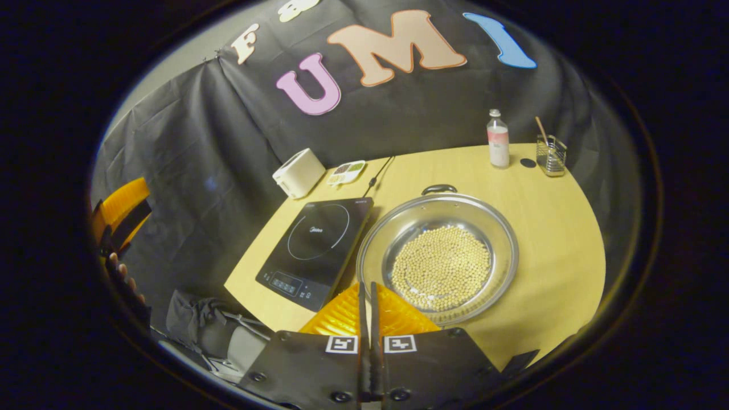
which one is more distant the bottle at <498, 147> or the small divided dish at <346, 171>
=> small divided dish
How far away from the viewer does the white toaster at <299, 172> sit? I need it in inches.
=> 27.9
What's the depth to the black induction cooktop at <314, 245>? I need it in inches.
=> 16.2
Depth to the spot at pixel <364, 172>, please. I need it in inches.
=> 28.7
